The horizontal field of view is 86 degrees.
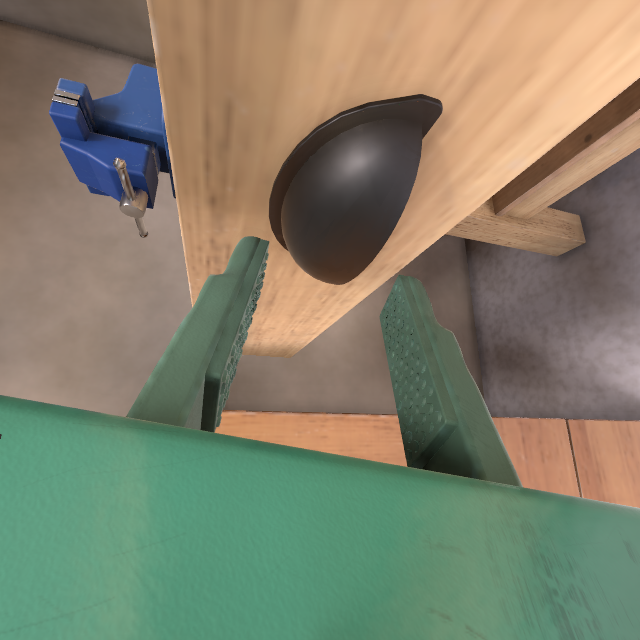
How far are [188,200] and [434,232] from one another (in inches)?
4.26

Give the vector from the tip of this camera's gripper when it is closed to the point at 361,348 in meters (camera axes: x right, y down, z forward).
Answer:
(0.106, 0.097, 0.758)

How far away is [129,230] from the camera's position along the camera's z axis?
807 mm

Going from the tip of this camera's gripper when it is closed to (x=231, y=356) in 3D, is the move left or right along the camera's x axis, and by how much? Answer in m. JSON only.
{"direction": "left", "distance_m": 0.025}

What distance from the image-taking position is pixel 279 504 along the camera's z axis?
0.042m

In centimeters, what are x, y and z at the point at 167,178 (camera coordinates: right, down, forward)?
(-39.1, -36.3, 87.2)

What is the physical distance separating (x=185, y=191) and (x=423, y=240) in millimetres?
108

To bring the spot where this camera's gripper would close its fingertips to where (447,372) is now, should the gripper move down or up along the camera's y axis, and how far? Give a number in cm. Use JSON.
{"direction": "down", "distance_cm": 3.5}

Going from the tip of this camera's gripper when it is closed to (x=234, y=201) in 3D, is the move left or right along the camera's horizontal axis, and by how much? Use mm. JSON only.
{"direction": "left", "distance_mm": 38}

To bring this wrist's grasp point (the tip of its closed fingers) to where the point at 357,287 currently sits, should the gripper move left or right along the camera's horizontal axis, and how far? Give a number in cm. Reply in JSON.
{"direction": "right", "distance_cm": 2.1}

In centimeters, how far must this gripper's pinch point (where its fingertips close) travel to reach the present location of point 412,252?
5.6

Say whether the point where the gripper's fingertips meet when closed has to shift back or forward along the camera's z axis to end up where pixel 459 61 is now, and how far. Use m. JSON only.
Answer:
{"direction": "back", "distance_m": 0.061}

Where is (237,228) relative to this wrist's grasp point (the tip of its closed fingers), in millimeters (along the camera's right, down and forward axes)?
(-42, -21, 12)

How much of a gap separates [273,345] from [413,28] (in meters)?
0.334

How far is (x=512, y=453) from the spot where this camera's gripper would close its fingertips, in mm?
409

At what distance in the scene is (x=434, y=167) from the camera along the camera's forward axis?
0.387ft

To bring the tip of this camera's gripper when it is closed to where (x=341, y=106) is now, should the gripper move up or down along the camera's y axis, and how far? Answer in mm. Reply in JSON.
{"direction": "up", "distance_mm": 39}

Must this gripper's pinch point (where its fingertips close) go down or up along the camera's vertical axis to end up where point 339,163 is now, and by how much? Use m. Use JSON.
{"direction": "up", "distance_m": 0.026}

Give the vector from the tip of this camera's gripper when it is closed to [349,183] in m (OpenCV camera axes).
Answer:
(0.005, -0.020, -0.042)

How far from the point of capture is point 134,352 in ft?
2.421
